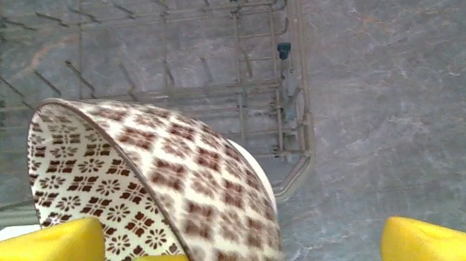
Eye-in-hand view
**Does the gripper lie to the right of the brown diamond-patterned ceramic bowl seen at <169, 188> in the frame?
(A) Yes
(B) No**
(A)

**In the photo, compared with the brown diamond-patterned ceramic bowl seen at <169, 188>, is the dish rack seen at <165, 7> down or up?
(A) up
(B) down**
(A)

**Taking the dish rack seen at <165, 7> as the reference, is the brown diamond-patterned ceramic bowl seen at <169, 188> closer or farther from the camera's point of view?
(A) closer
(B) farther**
(A)

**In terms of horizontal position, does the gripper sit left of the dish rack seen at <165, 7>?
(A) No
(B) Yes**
(A)

